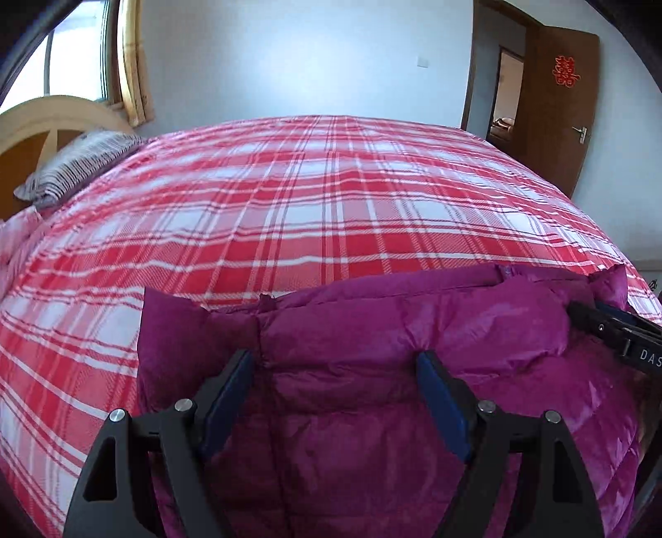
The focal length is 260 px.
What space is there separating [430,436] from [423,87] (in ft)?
7.239

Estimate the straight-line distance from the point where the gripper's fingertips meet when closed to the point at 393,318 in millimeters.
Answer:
36

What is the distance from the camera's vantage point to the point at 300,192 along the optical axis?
32.5 cm

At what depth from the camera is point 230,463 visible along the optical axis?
94mm

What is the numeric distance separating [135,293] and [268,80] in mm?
1935

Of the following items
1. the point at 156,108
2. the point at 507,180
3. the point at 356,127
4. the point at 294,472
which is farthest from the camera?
the point at 156,108

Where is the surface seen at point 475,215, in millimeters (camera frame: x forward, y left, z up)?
(295, -189, 93)

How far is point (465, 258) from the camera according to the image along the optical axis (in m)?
0.234

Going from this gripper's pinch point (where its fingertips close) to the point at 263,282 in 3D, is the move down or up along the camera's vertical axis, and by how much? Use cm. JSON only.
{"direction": "up", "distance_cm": 3.7}

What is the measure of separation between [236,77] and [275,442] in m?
2.123

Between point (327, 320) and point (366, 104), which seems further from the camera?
point (366, 104)

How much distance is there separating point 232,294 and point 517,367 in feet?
0.709

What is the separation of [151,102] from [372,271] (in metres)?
1.724

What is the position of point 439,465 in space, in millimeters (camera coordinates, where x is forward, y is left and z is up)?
(92, -51, -87)

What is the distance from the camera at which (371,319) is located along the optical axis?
0.132 metres

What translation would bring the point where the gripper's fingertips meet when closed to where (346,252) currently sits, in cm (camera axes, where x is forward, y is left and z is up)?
(10.6, -1.2, 6.5)

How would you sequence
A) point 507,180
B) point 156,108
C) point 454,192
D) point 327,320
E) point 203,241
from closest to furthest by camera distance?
1. point 327,320
2. point 203,241
3. point 454,192
4. point 507,180
5. point 156,108

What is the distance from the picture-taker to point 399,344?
4.86 inches

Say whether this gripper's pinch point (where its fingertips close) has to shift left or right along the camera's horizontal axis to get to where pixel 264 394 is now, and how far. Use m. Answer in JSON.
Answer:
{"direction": "left", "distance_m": 0.035}

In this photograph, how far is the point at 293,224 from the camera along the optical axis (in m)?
0.269

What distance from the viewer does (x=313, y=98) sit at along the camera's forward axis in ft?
4.962

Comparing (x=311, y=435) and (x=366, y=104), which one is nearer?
(x=311, y=435)

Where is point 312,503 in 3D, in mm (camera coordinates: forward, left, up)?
(88, 10, -103)

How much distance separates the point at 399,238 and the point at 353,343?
159 mm

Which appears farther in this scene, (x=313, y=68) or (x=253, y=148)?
(x=313, y=68)

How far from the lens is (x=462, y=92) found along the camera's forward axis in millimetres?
1442

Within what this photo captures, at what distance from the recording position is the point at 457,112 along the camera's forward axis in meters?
1.584
